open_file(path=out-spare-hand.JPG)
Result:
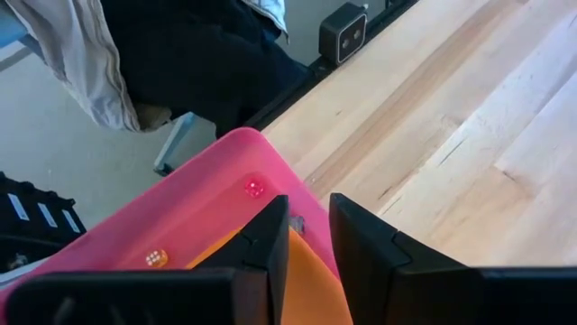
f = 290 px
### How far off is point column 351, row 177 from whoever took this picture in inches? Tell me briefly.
Close to 11.2 inches.

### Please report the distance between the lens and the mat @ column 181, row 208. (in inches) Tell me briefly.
Roughly 10.6 inches from the viewpoint.

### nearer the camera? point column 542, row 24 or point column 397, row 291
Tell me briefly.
Point column 397, row 291, it seems.

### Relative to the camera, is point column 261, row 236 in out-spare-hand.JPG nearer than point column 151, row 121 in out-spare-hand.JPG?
Yes

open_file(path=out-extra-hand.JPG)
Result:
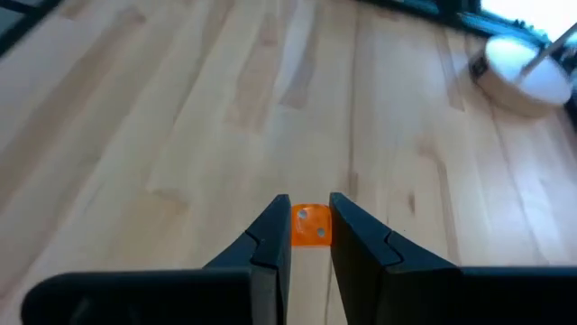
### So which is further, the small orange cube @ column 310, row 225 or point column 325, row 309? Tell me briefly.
Farther: point column 325, row 309

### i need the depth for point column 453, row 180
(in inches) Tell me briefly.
13.2 inches or so.

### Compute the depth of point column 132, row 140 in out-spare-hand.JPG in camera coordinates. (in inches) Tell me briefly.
That's 51.4 inches.

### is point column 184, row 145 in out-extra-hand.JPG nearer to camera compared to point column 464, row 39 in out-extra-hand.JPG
Yes

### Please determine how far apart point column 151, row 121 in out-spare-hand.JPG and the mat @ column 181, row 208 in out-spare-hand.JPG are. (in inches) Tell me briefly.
My estimate is 21.8 inches.

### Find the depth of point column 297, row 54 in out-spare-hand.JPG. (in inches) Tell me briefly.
56.2 inches, roughly.

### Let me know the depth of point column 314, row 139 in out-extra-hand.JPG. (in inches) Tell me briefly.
That's 12.8 inches.

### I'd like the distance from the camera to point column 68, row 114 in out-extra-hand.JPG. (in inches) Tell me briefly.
11.0 inches.

